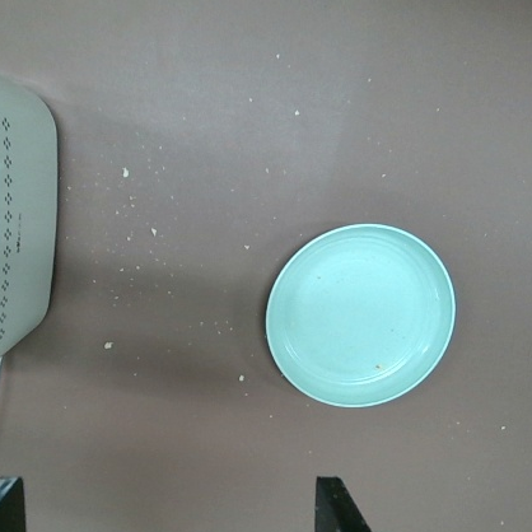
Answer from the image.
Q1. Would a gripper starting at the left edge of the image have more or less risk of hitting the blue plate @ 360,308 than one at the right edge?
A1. Less

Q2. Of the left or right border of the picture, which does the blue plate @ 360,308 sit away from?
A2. Left

